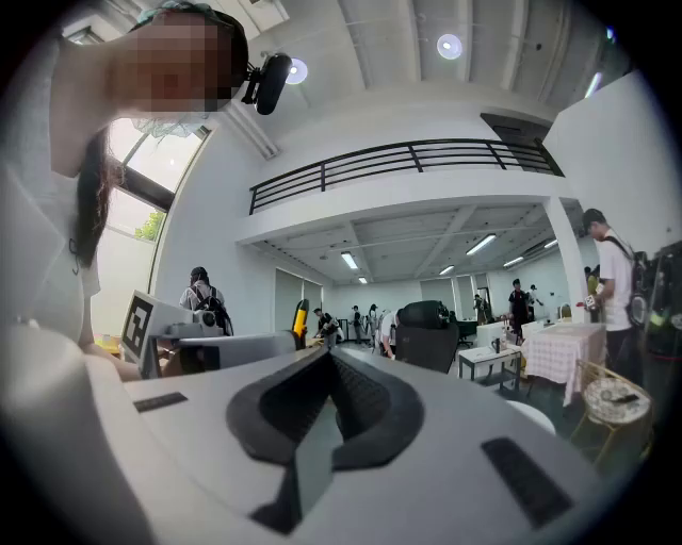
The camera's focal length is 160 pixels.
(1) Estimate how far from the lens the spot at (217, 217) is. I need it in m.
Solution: 2.07 metres
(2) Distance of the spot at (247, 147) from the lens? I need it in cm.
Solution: 259 centimetres
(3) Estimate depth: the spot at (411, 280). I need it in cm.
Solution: 467 centimetres
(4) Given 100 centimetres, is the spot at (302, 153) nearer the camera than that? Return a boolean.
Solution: false
